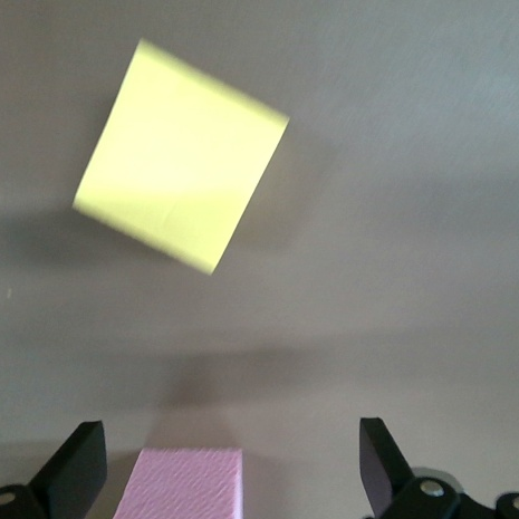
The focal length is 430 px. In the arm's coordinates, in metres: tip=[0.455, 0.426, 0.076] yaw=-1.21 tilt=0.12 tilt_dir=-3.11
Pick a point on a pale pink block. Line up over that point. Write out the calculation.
Pale pink block: pixel (181, 491)
Spot straight below the gripper: (246, 345)
Error right in the picture ≈ -0.031 m
Error up in the picture ≈ -0.060 m
Picture right, in the arm's axes = (cos(yaw), sin(yaw)) = (cos(-1.21), sin(-1.21)) = (0.353, -0.936)
Picture up, in the arm's axes = (-sin(yaw), cos(yaw)) = (0.936, 0.353)
Move = error right × picture right + error up × picture up = -0.031 × (0.353, -0.936) + (-0.060) × (0.936, 0.353) = (-0.067, 0.008) m
New position = tip + move = (0.455, 0.426) + (-0.067, 0.008) = (0.388, 0.434) m
Distance to move = √((-0.067)² + 0.008²) = 0.067 m
Already lined up (within 0.02 m)? 0.067 ≥ 0.02, so no
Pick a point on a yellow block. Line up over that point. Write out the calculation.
Yellow block: pixel (185, 147)
Spot straight below the gripper: (246, 345)
Error right in the picture ≈ -0.016 m
Error up in the picture ≈ 0.103 m
Picture right, in the arm's axes = (cos(yaw), sin(yaw)) = (cos(-1.21), sin(-1.21)) = (0.353, -0.936)
Picture up, in the arm's axes = (-sin(yaw), cos(yaw)) = (0.936, 0.353)
Move = error right × picture right + error up × picture up = -0.016 × (0.353, -0.936) + 0.103 × (0.936, 0.353) = (0.091, 0.051) m
New position = tip + move = (0.455, 0.426) + (0.091, 0.051) = (0.546, 0.477) m
Distance to move = √(0.091² + 0.051²) = 0.104 m
Already lined up (within 0.02 m)? 0.104 ≥ 0.02, so no
